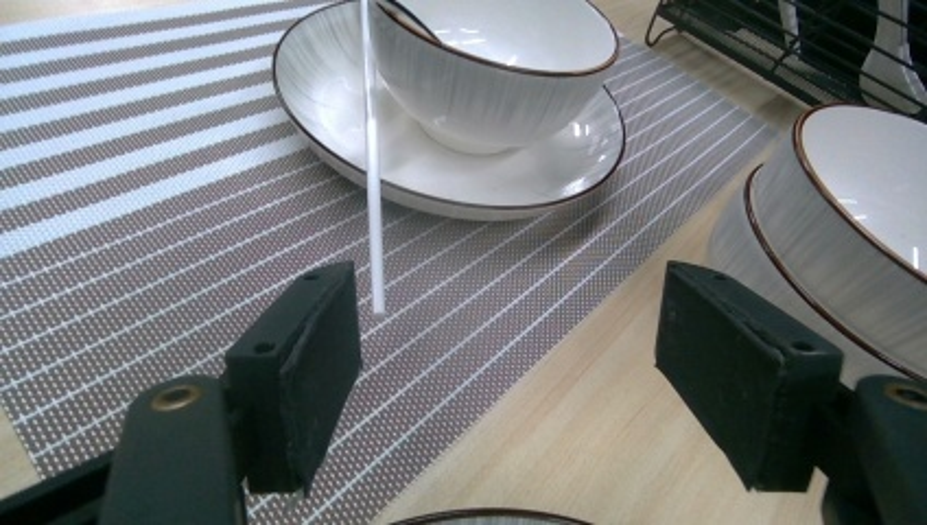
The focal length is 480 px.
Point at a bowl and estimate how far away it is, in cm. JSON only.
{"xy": [493, 66], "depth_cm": 17.7}
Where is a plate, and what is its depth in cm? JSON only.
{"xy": [519, 182], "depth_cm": 24.2}
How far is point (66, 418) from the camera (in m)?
0.14
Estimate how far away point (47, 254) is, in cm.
17.0
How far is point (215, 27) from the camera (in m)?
0.28
